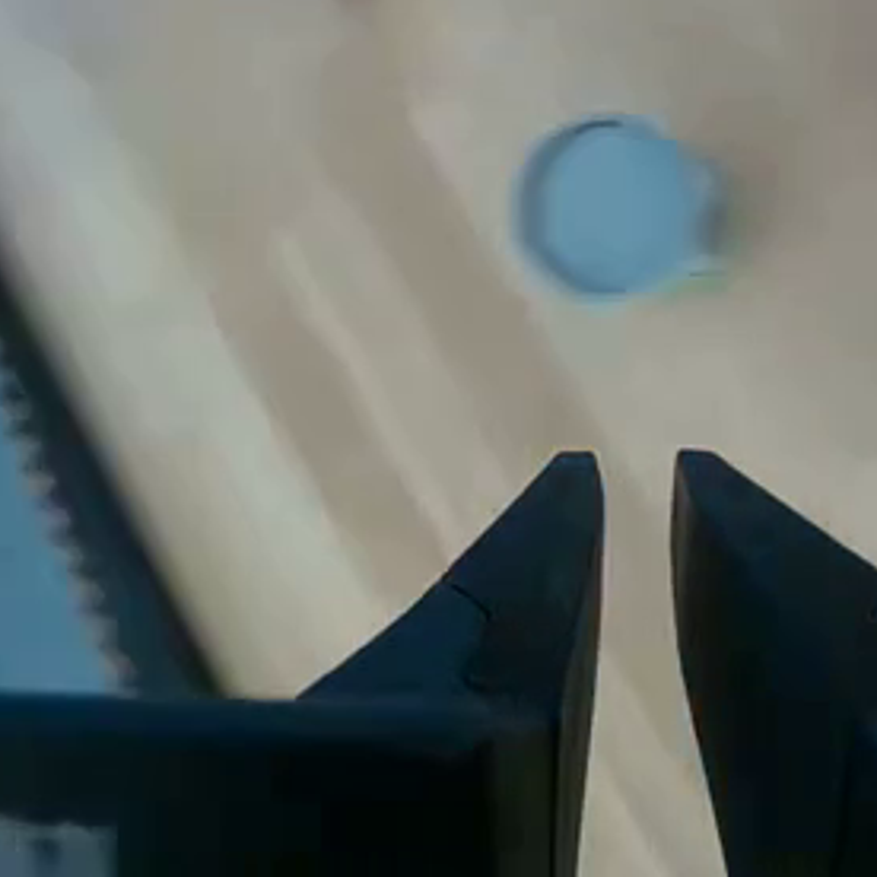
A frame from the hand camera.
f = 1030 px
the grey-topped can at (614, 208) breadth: 2.5 inches
